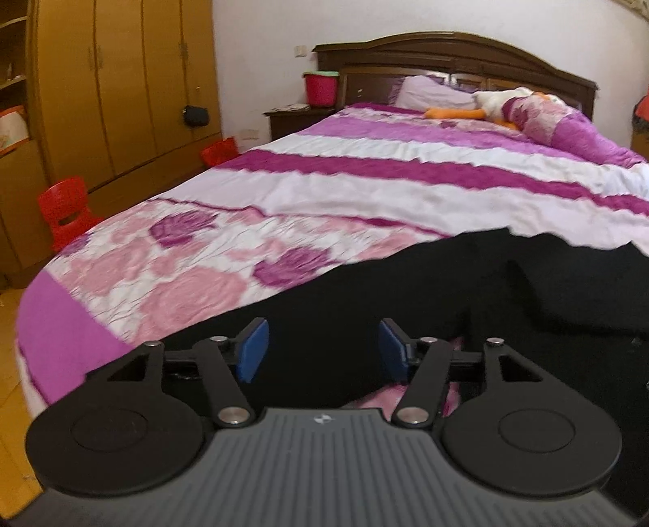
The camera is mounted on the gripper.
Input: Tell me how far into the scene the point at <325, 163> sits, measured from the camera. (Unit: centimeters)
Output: About 70.1 centimeters.
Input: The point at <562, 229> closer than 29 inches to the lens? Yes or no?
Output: Yes.
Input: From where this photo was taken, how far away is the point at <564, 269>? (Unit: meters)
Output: About 0.290 meters.
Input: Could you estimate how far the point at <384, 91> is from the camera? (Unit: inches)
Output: About 70.5 inches.
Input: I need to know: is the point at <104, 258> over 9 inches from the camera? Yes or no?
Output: Yes.
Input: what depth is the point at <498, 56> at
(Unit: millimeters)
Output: About 1499 millimeters.
